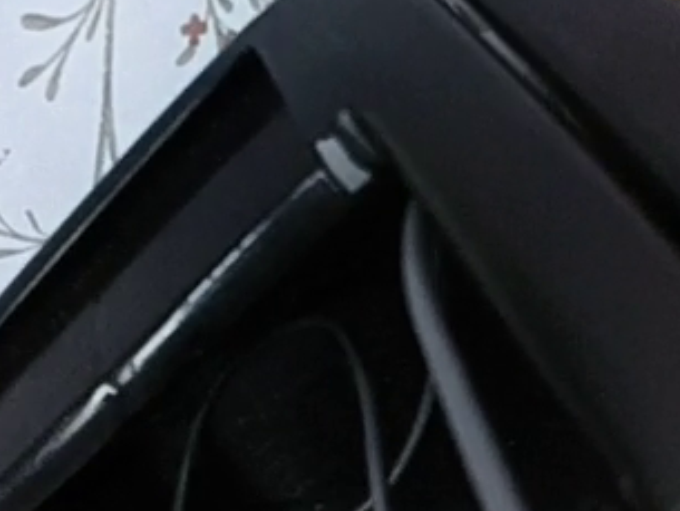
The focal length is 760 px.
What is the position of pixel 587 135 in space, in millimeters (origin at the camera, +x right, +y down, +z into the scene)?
(15, -7, 43)

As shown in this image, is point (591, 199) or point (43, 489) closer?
point (591, 199)

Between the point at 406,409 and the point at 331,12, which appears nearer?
the point at 331,12

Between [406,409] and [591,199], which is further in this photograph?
[406,409]

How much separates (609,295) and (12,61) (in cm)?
10.3

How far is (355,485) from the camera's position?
0.366 ft

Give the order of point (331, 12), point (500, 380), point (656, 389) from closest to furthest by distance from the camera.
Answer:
1. point (656, 389)
2. point (331, 12)
3. point (500, 380)

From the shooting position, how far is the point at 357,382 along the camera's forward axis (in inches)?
4.25

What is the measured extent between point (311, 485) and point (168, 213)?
5.7 centimetres

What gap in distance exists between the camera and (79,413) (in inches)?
2.77

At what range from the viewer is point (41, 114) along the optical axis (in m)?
0.110

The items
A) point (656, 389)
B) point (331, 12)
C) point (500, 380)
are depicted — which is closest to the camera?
point (656, 389)

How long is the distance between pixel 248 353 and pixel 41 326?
0.035 meters

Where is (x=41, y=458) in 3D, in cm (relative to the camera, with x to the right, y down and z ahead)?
(-3.1, 2.0, 7.2)

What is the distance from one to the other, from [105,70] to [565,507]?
9.4 centimetres

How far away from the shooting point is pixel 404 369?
0.107 m

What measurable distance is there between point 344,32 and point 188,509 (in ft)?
0.280

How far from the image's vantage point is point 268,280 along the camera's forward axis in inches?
2.54

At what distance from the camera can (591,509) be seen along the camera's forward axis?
0.348ft

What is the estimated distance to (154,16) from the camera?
4.12 inches

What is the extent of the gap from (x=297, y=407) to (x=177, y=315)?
4.8cm

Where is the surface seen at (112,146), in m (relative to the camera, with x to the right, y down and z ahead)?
(-0.034, -0.016, 0.110)

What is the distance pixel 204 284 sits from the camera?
0.065 m
